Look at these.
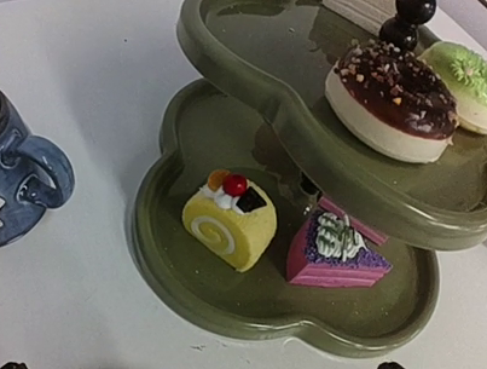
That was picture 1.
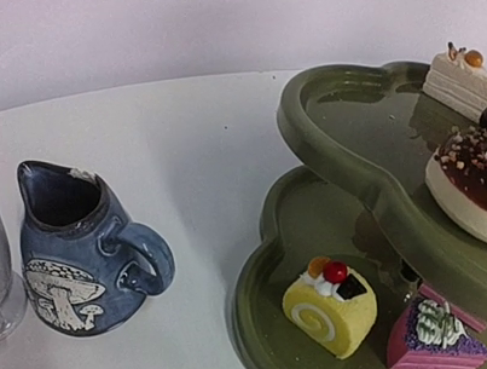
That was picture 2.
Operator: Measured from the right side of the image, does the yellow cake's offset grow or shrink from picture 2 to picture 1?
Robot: grow
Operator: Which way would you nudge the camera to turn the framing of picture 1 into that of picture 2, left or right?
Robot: left
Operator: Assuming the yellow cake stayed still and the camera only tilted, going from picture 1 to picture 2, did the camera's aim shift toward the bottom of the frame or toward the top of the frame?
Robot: toward the top of the frame
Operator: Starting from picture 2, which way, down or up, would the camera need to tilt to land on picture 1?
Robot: down
